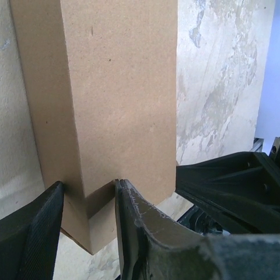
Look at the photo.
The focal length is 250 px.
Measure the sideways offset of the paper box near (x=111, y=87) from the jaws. 0.4 in right, more or less.
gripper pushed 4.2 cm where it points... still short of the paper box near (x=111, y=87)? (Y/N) N
